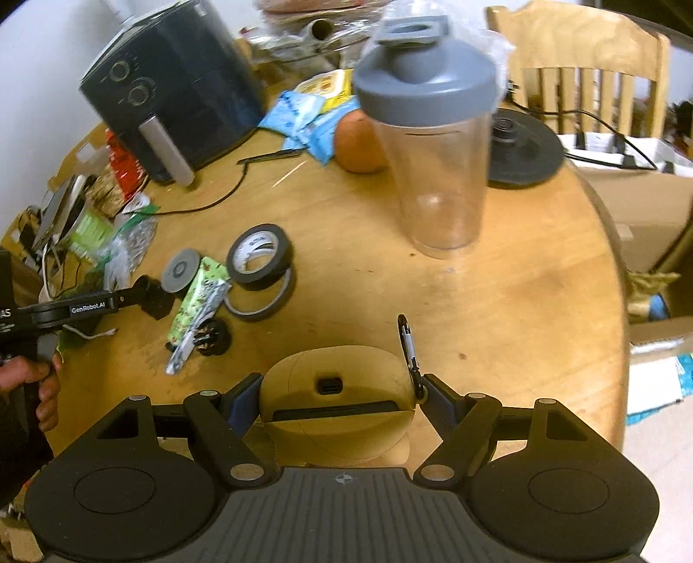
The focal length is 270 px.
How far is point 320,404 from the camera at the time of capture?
0.10 metres

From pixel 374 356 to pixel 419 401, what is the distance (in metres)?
0.03

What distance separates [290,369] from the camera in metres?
0.11

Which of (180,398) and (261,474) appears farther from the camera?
(180,398)

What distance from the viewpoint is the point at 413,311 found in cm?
20.3

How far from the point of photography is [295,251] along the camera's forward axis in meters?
0.25

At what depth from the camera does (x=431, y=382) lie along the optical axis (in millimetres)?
111

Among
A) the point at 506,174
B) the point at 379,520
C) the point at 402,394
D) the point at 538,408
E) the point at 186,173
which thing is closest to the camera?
the point at 379,520

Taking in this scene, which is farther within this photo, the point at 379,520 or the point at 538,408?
the point at 538,408

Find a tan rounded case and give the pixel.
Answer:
(338, 403)

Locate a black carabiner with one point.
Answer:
[409, 347]

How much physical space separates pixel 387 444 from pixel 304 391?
0.04 meters

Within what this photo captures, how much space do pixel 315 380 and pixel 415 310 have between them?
0.390 feet

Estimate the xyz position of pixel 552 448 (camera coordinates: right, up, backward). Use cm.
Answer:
(5.7, -4.5, -5.3)

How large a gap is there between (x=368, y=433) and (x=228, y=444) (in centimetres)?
5.6

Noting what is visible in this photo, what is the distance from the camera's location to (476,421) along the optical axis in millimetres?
74

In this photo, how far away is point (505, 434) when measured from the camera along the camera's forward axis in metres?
0.08

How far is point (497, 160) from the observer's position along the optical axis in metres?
0.22

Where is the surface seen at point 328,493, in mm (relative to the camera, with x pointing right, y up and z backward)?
(-6, -44, -47)

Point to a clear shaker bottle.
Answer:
[433, 130]
